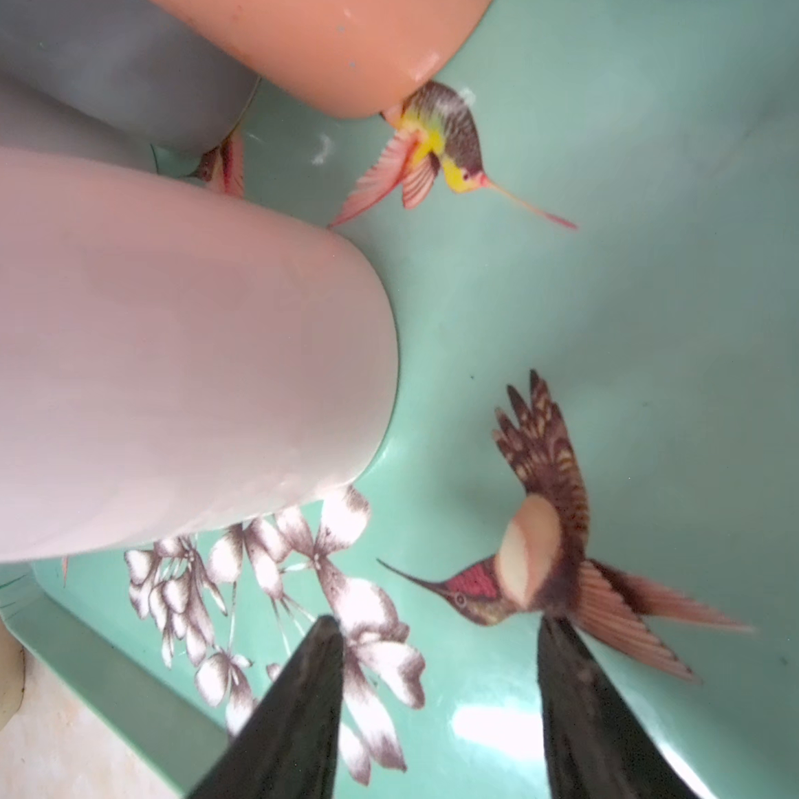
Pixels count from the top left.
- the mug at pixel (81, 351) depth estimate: 7 cm
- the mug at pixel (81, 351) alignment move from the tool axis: 6 cm left; 6 cm up
